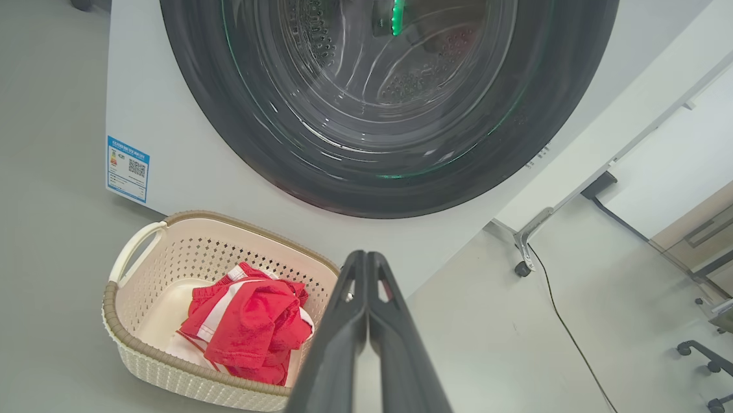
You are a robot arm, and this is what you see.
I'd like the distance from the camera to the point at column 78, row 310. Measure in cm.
37.5 centimetres
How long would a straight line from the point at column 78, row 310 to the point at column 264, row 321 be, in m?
0.237 metres
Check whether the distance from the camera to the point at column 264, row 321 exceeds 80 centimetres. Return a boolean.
False
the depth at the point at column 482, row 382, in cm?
81.8 centimetres
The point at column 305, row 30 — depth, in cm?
42.4 centimetres
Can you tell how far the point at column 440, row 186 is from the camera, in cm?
44.4 centimetres
